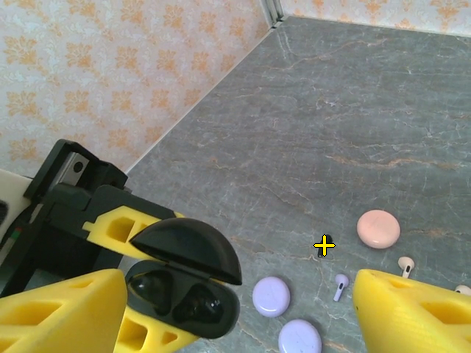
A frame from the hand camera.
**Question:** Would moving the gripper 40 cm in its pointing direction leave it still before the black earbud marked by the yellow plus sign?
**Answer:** No.

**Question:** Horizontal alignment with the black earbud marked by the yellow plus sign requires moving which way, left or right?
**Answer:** Right.

